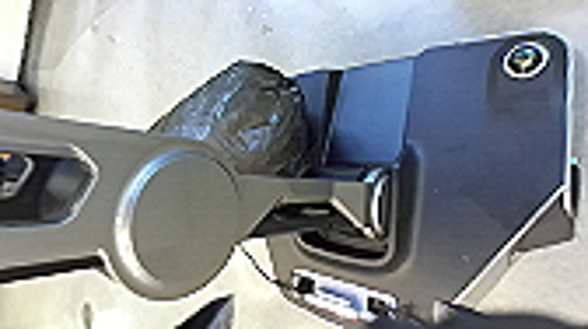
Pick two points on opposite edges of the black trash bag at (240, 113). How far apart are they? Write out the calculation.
Actual size ≈ 22.5 cm
Endpoints: (195, 92), (306, 143)
Size in the image = √((306 − 195)² + (143 − 92)²) = 122 px
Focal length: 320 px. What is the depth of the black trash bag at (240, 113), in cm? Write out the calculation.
Distance = focal length × actual size / size in the image = 320 × 22.5 / 122 = 59.0 cm
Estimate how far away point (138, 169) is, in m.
0.24
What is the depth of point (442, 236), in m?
0.51
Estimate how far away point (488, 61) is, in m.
0.52
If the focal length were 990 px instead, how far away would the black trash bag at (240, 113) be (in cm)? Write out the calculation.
Distance = focal length × actual size / size in the image = 990 × 22.5 / 122 = 182.6 cm
